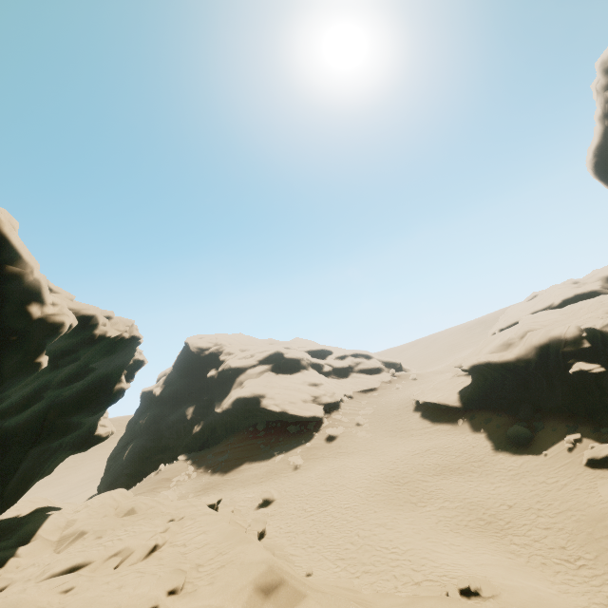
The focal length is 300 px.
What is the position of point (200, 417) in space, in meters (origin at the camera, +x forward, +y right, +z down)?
(46.22, -15.67, 17.26)

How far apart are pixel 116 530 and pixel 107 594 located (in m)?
4.96

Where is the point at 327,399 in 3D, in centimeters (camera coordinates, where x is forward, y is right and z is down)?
(4088, 313, 1284)

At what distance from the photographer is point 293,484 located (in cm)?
2672

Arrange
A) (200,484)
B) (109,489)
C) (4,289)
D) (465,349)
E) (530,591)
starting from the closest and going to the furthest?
(4,289) < (530,591) < (200,484) < (109,489) < (465,349)

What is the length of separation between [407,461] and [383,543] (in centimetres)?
1027

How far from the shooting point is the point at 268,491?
971 inches

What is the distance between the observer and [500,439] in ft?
77.9

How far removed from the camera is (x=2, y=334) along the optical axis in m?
6.75

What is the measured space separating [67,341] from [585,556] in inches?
889

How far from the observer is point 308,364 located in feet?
164

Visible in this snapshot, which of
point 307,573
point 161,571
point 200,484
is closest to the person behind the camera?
point 161,571

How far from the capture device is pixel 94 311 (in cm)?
1108

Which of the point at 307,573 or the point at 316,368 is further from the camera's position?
the point at 316,368

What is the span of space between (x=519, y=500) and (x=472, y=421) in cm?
1086

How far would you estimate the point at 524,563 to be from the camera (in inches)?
533

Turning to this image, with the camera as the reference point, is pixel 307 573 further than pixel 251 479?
No

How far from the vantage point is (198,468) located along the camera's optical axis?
37.6 m

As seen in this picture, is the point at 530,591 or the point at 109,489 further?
the point at 109,489

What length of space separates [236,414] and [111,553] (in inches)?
1314

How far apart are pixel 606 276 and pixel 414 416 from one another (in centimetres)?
2845

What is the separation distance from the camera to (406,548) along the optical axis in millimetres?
14961

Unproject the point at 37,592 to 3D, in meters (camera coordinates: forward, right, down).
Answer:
(8.14, -7.14, 7.72)
